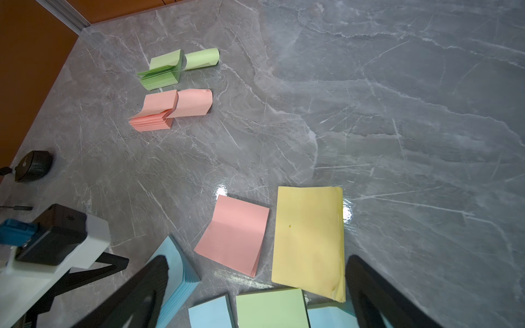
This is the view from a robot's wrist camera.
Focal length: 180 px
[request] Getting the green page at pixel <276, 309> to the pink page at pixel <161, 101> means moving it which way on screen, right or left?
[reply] left
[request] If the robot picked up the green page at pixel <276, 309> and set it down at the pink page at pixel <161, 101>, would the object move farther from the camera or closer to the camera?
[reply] farther
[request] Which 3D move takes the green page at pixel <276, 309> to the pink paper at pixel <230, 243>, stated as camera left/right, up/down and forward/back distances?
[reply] 54 mm to the left, 54 mm up and 30 mm forward
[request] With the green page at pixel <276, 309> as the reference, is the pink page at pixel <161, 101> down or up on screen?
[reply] up
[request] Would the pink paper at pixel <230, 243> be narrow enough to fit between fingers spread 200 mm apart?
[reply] yep
